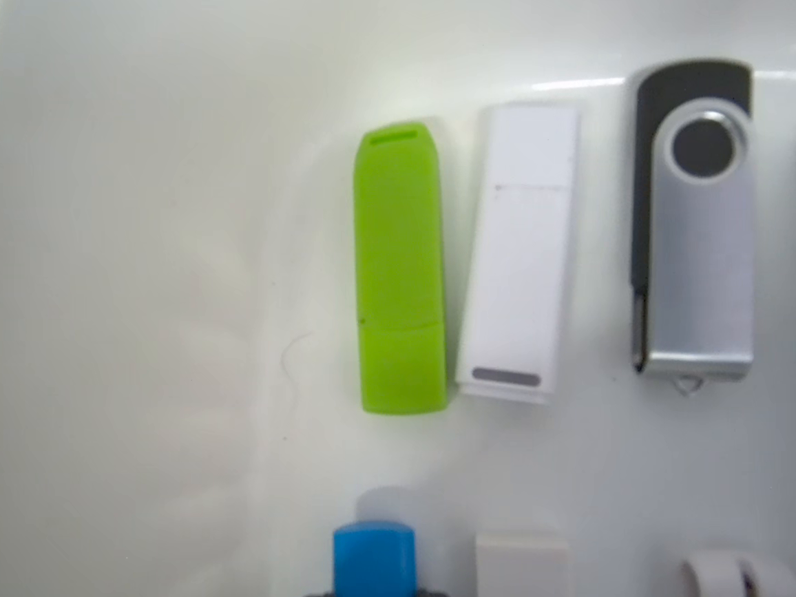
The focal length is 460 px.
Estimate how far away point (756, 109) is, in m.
0.09
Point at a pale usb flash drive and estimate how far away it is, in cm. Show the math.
Pixel: (524, 215)
Opposite edges: (474, 245), (568, 256)
Size in pixels = sqrt((568 - 474)**2 + (256 - 245)**2) = 95 px
Physical size ~ 1.9 cm
Depth = focal length * physical size / size in pixels = 460 * 1.9 / 95 = 9.2 cm
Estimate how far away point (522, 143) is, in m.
0.10
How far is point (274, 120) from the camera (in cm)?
9.2
